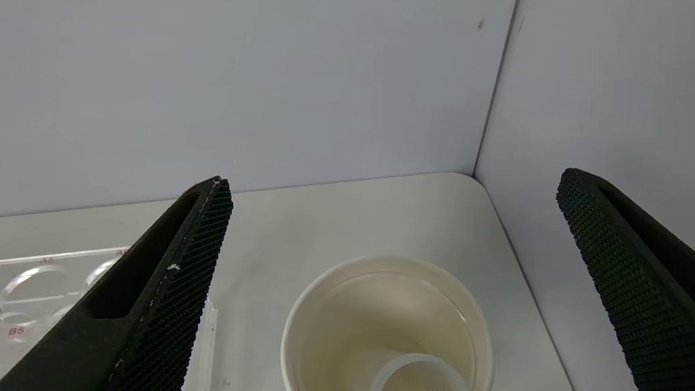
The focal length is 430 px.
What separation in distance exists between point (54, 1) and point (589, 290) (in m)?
0.305

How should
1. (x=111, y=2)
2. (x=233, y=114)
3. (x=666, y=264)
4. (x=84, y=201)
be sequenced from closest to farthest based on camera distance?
1. (x=666, y=264)
2. (x=111, y=2)
3. (x=233, y=114)
4. (x=84, y=201)

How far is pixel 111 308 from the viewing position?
0.279 ft

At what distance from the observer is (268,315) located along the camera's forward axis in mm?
269

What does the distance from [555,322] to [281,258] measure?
0.176 metres

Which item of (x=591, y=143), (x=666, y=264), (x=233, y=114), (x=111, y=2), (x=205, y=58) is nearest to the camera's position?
(x=666, y=264)

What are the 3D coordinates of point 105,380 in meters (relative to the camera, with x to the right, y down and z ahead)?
(-0.037, 0.028, 0.066)

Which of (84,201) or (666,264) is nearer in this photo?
(666,264)

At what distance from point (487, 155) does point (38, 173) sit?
1.048 ft

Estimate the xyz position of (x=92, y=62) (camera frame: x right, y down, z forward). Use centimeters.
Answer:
(-14.5, -7.6, 25.2)

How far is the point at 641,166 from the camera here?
162mm

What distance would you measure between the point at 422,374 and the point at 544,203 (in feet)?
0.448

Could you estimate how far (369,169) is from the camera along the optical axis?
33.6 cm

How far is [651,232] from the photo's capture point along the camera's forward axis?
0.093 meters

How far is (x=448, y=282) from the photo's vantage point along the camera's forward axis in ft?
0.582

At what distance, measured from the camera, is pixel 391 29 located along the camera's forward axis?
0.255 metres

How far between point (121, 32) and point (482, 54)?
210mm

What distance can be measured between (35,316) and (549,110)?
0.882 feet

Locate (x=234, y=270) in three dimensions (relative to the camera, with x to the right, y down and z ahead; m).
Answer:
(-0.076, 0.051, 0.292)

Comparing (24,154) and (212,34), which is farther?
(24,154)

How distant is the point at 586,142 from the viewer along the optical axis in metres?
0.197

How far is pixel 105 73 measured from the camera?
0.846 ft

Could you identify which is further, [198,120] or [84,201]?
[84,201]
